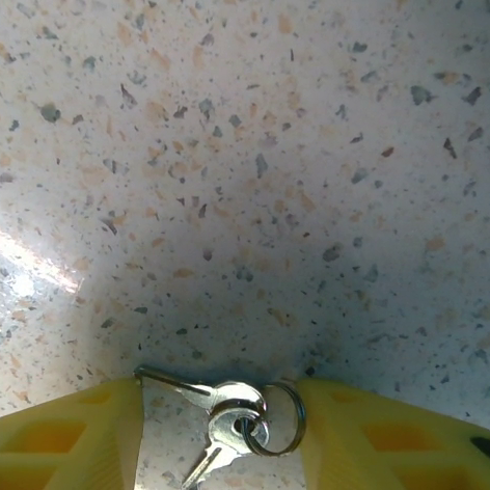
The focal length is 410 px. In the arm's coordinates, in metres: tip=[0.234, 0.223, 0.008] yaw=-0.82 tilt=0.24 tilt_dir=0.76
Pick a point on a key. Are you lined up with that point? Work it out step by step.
Key: pixel (216, 448)
Where the gripper would land: (218, 395)
Gap right in the picture: about -0.002 m
Gap up in the picture: about -0.014 m
Picture right, in the arm's axes = (cos(yaw), sin(yaw)) = (cos(-0.82), sin(-0.82)) = (0.682, -0.731)
Picture up, in the arm's axes = (-sin(yaw), cos(yaw)) = (0.731, 0.682)
Move = gap right * picture right + gap up * picture up = -0.002 * (0.682, -0.731) + (-0.014) * (0.731, 0.682) = (-0.012, -0.008) m
Goal = tip + move = (0.234, 0.223) + (-0.012, -0.008) = (0.222, 0.215) m
Distance to move = sqrt((-0.012)^2 + (-0.008)^2) = 0.014 m
Lined up (within 0.02 m)? 0.014 < 0.02, so yes
